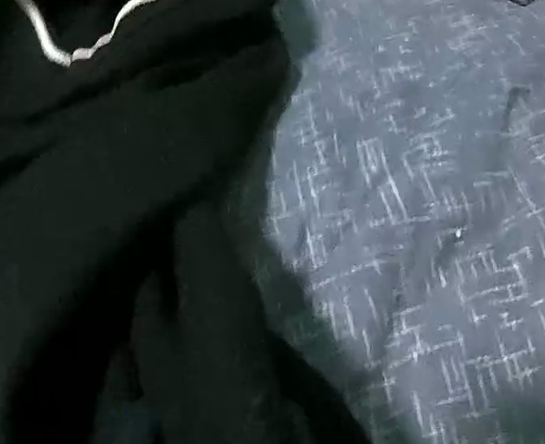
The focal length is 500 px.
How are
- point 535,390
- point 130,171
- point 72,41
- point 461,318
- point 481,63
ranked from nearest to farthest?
point 535,390 → point 461,318 → point 130,171 → point 481,63 → point 72,41

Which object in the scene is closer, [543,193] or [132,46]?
[543,193]

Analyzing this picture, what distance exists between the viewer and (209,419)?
4.43 inches

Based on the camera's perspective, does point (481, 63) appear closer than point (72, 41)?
Yes

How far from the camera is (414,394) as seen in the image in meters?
0.147

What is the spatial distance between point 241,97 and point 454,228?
0.111m

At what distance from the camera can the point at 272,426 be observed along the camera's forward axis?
4.21 inches

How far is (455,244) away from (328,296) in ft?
0.163

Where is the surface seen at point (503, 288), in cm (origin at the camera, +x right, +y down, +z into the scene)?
(7.9, 2.0, 15.8)

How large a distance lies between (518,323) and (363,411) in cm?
6.0

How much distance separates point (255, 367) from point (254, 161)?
0.390ft

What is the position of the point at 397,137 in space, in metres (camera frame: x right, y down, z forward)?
(0.053, -0.036, 0.206)

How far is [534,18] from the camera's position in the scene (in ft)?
0.732

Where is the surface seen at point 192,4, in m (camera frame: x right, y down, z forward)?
(-0.035, -0.105, 0.223)

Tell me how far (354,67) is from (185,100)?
0.086 metres

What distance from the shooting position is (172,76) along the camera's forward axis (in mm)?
225

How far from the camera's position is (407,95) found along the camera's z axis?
0.218 m

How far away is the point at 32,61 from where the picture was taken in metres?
0.247

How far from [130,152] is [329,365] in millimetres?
114

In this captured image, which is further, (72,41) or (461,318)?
(72,41)

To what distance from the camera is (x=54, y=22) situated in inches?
9.90

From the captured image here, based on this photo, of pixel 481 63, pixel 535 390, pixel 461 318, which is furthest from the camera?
pixel 481 63

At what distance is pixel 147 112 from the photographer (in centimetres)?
21.1
